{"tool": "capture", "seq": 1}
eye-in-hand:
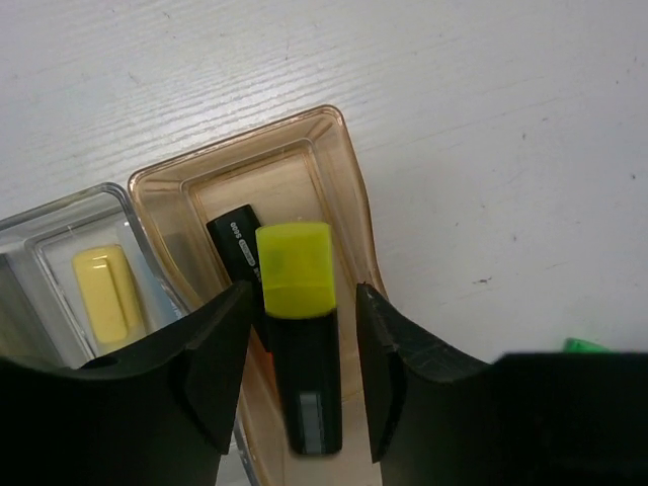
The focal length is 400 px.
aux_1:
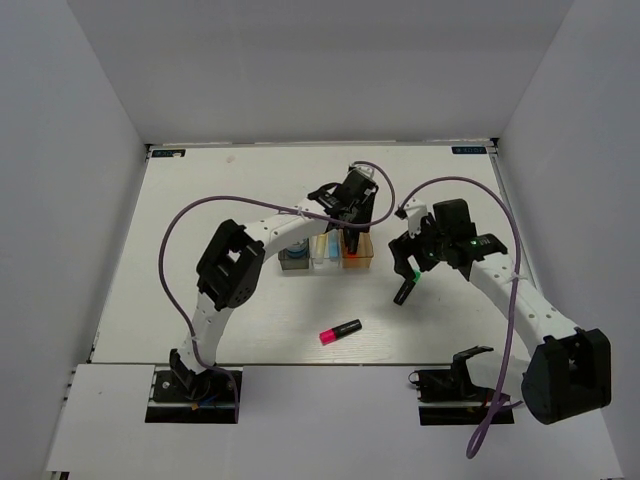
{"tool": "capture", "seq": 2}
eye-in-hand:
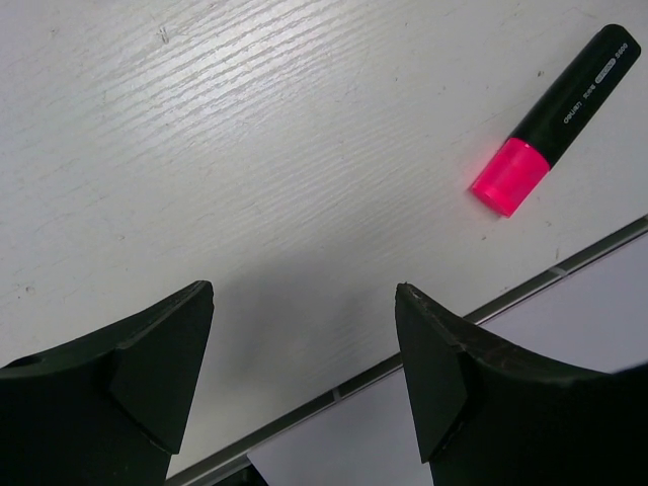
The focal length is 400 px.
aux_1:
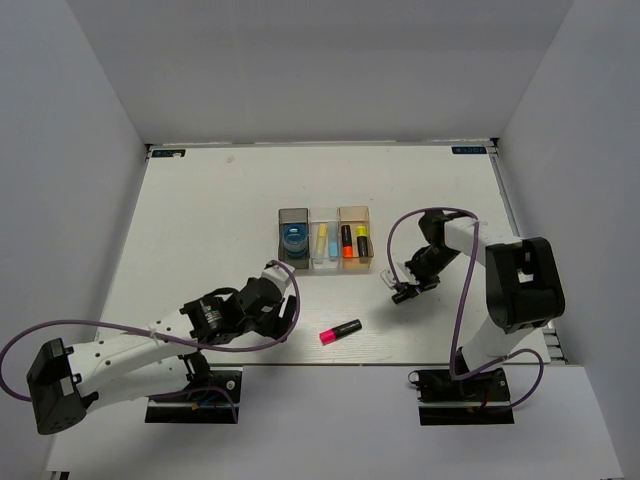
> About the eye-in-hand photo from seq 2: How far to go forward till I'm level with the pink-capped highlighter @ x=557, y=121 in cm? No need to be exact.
Around 9 centimetres forward.
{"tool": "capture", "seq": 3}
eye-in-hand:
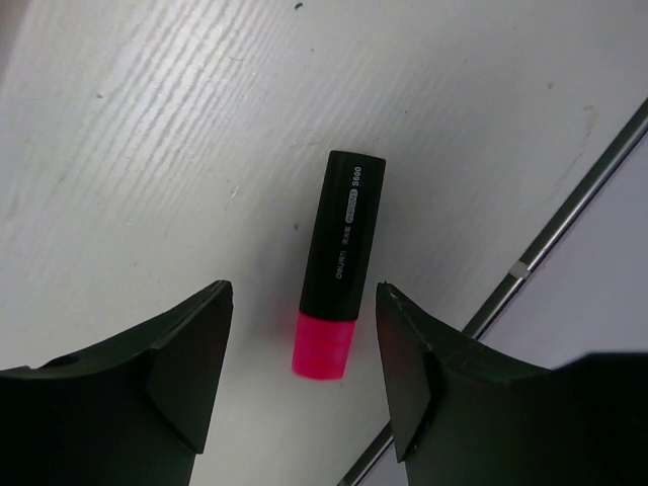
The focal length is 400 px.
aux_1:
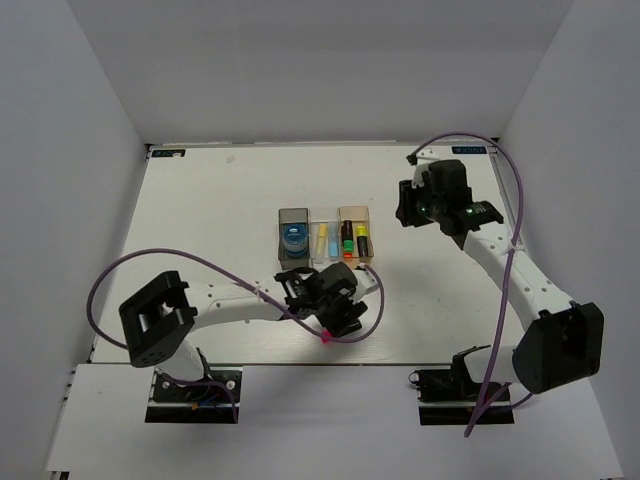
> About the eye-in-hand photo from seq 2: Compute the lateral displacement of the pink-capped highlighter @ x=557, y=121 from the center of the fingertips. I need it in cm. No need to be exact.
For the pink-capped highlighter @ x=557, y=121: 12 centimetres right.
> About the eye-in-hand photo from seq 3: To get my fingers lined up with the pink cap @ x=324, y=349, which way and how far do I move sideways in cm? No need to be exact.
Best guess: 1 centimetre right.
